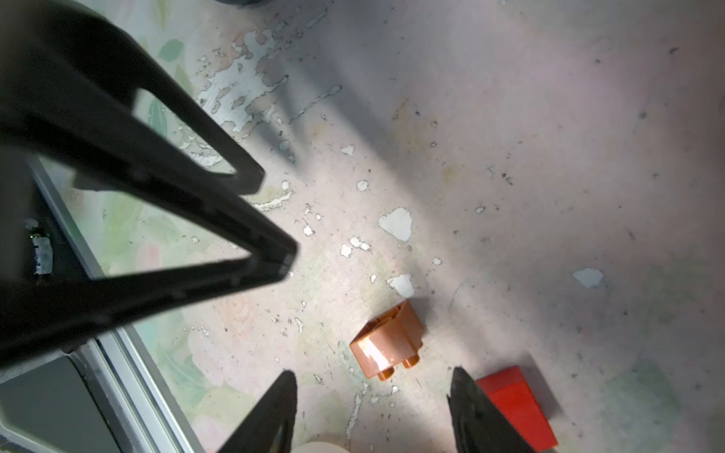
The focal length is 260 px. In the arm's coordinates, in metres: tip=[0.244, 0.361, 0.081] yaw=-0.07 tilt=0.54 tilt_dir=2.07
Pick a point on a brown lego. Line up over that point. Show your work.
Brown lego: pixel (386, 345)
Going straight down, the gripper lands at: (389, 336)
Error right in the picture ≈ -0.002 m
Error up in the picture ≈ -0.004 m
Picture right, in the arm's axes = (cos(yaw), sin(yaw)) = (cos(-0.07), sin(-0.07)) = (0.998, -0.070)
Picture up, in the arm's axes = (-sin(yaw), cos(yaw)) = (0.070, 0.998)
Move = error right * picture right + error up * picture up = -0.002 * (0.998, -0.070) + (-0.004) * (0.070, 0.998) = (-0.002, -0.004) m
Goal = tip + move = (0.244, 0.361) + (-0.002, -0.004) = (0.242, 0.357) m
Length of the move = sqrt((-0.002)^2 + (-0.004)^2) = 0.004 m
Lined up before the move (within 0.02 m)? 0.004 < 0.02, so yes
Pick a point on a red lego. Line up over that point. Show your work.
Red lego: pixel (504, 385)
Going straight down, the gripper lands at: (389, 336)
Error right in the picture ≈ 0.057 m
Error up in the picture ≈ -0.023 m
Picture right, in the arm's axes = (cos(yaw), sin(yaw)) = (cos(-0.07), sin(-0.07)) = (0.998, -0.070)
Picture up, in the arm's axes = (-sin(yaw), cos(yaw)) = (0.070, 0.998)
Move = error right * picture right + error up * picture up = 0.057 * (0.998, -0.070) + (-0.023) * (0.070, 0.998) = (0.055, -0.027) m
Goal = tip + move = (0.244, 0.361) + (0.055, -0.027) = (0.299, 0.334) m
Length of the move = sqrt(0.055^2 + (-0.027)^2) = 0.061 m
Lined up before the move (within 0.02 m)? 0.061 >= 0.02, so no
